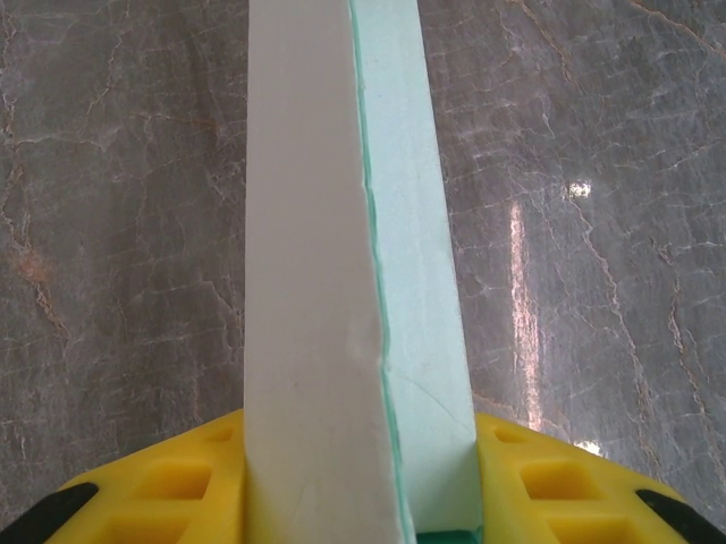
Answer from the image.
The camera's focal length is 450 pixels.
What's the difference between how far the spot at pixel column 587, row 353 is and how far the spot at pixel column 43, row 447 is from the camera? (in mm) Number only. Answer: 26
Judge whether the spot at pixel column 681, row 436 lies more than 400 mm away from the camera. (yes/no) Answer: No.
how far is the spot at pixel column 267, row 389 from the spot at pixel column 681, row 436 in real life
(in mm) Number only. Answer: 203
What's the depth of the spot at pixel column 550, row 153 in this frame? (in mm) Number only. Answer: 224
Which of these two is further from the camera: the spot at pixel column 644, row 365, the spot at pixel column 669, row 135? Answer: spot at pixel column 669, row 135
